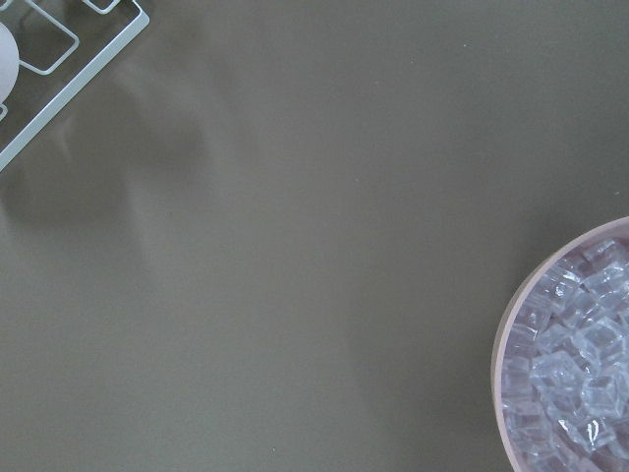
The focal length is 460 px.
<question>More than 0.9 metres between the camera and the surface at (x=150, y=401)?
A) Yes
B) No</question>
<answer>B</answer>
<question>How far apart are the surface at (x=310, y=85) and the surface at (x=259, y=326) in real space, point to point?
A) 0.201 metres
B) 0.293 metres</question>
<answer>A</answer>
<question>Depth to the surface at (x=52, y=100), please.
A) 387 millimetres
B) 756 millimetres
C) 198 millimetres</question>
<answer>A</answer>
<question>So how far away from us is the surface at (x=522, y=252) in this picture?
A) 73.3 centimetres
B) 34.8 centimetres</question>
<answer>B</answer>
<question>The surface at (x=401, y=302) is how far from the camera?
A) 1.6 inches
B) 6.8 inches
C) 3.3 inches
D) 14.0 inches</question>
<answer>D</answer>
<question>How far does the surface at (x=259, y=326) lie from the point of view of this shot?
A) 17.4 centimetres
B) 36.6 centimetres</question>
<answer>B</answer>
